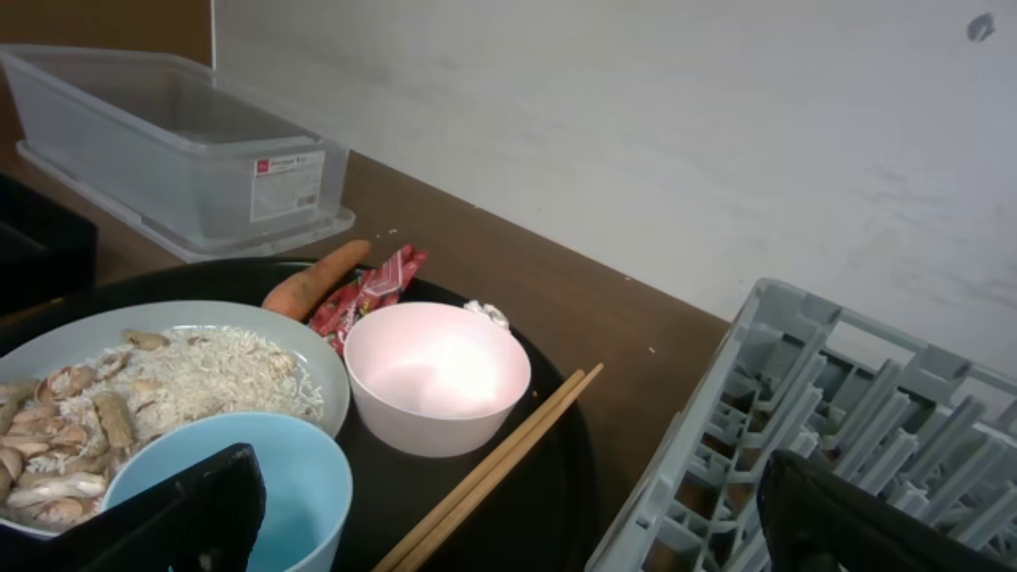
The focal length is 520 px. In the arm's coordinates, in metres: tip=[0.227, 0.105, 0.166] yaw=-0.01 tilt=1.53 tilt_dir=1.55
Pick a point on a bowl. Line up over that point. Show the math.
Bowl: pixel (436, 364)
Spot straight below the gripper: below the picture
Error right in the picture: about -0.015 m
Error up in the picture: about 0.247 m
Picture right, in the arm's axes = (cos(yaw), sin(yaw)) = (cos(-0.01), sin(-0.01)) = (1.000, -0.010)
Picture up, in the arm's axes = (-sin(yaw), cos(yaw)) = (0.010, 1.000)
Move = error right * picture right + error up * picture up = -0.015 * (1.000, -0.010) + 0.247 * (0.010, 1.000) = (-0.013, 0.247) m
New position = tip + move = (0.227, 0.105) + (-0.013, 0.247) = (0.214, 0.352) m
Length of the move = sqrt((-0.013)^2 + 0.247^2) = 0.247 m
Lined up already (within 0.02 m)? 0.247 >= 0.02, so no
